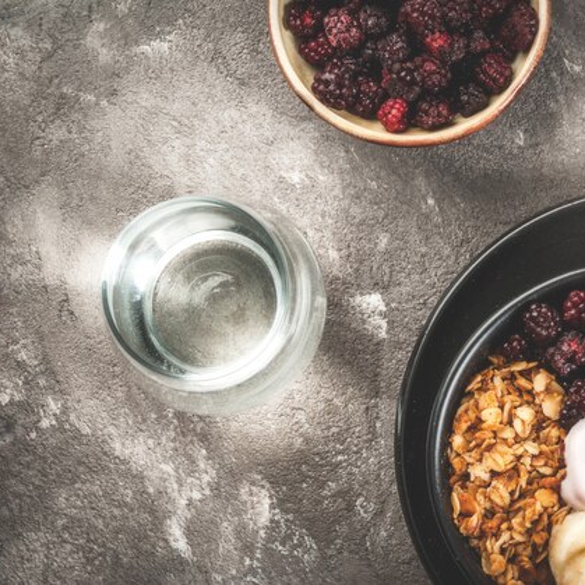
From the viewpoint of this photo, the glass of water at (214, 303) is 34 cm away.
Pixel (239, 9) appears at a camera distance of 37 cm.
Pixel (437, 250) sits 37 cm from the camera.
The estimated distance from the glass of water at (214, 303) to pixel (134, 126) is 8 cm.
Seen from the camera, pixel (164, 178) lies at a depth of 37 cm.
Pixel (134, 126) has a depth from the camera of 37 cm.
